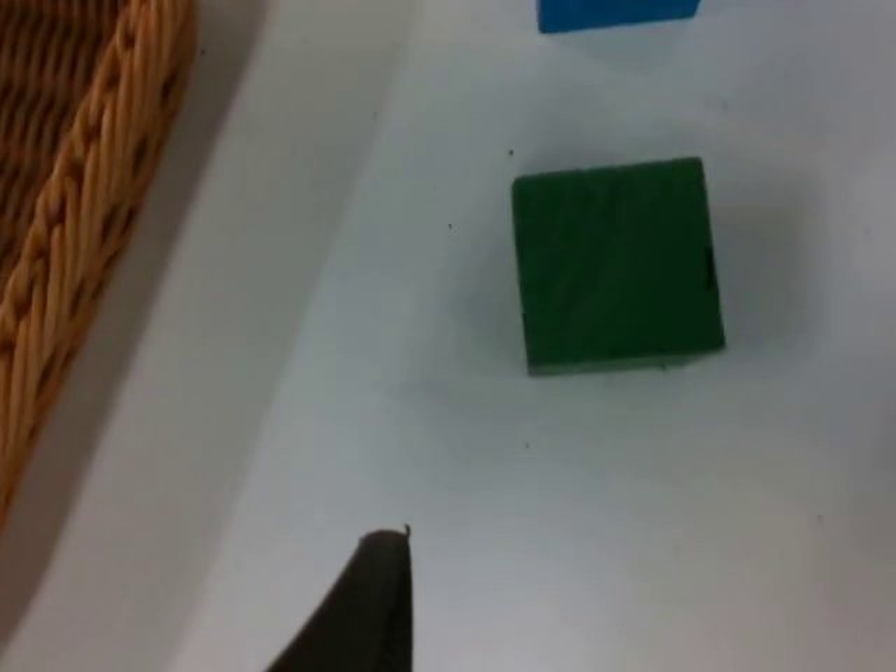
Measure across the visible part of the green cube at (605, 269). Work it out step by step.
Physical span ≈ 4.9 cm
Opposite edges: (518, 279), (713, 257)
Span in the image = sqrt((713 - 518)^2 + (279 - 257)^2) = 196 px
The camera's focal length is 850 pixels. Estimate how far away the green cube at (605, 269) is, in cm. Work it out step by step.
Distance from the camera = focal length * physical span / span in the image = 850 * 4.9 / 196 = 21.2 cm
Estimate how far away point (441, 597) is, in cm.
26.2
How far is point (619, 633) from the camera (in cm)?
25.6
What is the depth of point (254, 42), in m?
0.29
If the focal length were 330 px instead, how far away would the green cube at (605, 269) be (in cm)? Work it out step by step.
Distance from the camera = focal length * physical span / span in the image = 330 * 4.9 / 196 = 8.3 cm
